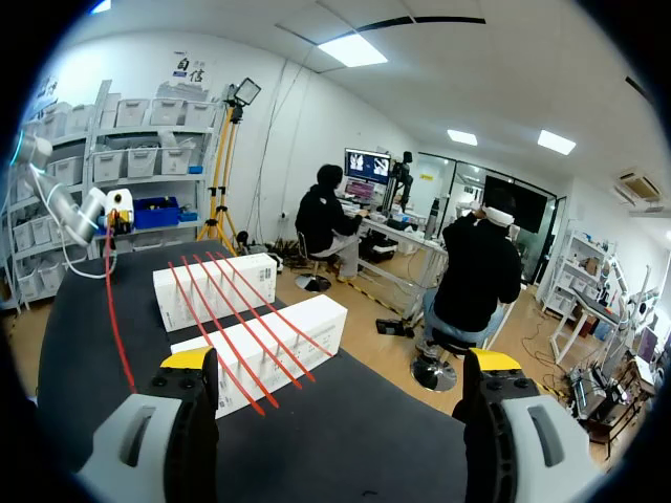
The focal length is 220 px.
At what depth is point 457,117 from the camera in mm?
2816

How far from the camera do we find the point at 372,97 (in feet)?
10.149

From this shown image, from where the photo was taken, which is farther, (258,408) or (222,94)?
(222,94)

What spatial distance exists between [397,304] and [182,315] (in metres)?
2.112

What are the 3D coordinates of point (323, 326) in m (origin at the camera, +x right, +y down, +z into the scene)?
(-0.028, 0.109, 0.333)

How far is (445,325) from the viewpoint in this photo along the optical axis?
1.184 meters

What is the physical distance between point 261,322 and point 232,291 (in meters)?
0.176

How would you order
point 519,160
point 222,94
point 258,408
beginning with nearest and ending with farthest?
point 258,408
point 222,94
point 519,160

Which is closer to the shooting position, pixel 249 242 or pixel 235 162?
pixel 235 162

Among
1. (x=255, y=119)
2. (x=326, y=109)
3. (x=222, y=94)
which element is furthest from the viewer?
(x=326, y=109)

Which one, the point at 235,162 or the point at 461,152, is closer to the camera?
the point at 235,162

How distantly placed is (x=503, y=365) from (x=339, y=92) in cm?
385.9

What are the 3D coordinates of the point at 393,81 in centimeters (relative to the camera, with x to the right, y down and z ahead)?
(71.9, -241.8, 227.6)

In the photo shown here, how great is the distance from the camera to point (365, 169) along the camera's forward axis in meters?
2.428

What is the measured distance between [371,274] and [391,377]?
5.398 ft

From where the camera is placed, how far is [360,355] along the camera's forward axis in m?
1.448

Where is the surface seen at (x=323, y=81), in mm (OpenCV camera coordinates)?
(-269, -2614, 2525)

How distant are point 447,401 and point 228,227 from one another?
280.0 cm

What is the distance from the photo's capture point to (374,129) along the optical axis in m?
3.881

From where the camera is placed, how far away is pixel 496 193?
973 millimetres

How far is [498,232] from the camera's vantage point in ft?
3.142

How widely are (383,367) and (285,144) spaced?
9.071 ft

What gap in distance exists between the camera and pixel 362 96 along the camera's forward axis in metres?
3.138
